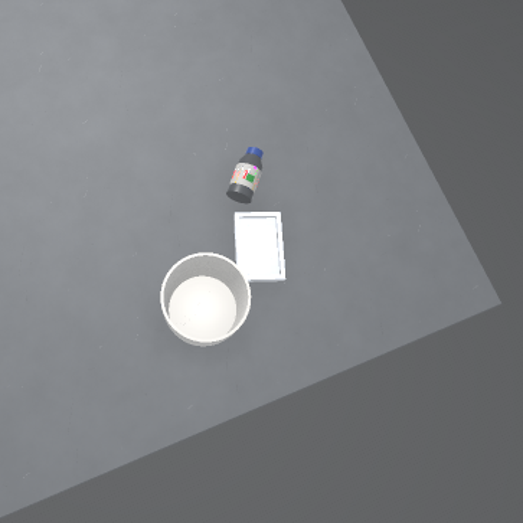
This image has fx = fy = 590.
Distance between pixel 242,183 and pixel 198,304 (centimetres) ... 21.6
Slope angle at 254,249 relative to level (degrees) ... 0
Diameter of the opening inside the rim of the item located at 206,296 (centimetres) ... 12.4
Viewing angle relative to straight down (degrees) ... 16
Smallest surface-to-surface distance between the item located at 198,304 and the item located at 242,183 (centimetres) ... 13.4
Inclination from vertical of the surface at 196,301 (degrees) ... 90
